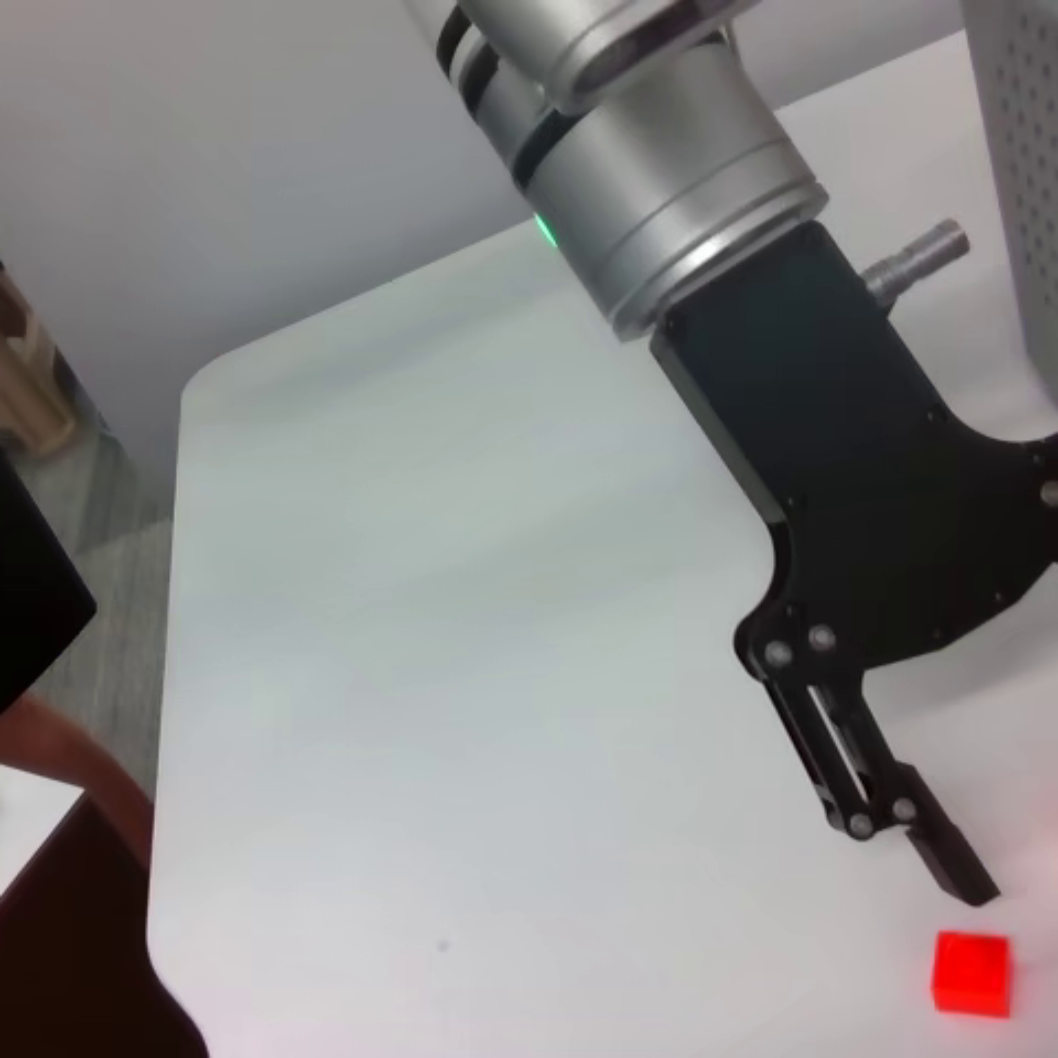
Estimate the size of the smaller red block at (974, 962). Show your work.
True size ≈ 1.8 cm
Edge pixels: (969, 1014), (977, 932)
Size in the image = sqrt((977 - 969)^2 + (1014 - 932)^2) = 82 px
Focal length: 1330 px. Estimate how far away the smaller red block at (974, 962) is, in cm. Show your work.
Distance = focal length * true size / size in the image = 1330 * 1.8 / 82 = 29.2 cm
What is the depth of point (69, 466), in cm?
246.3
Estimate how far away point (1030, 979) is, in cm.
30.2
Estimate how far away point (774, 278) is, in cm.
29.1
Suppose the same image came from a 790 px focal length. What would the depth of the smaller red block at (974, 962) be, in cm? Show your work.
Distance = focal length * true size / size in the image = 790 * 1.8 / 82 = 17.3 cm
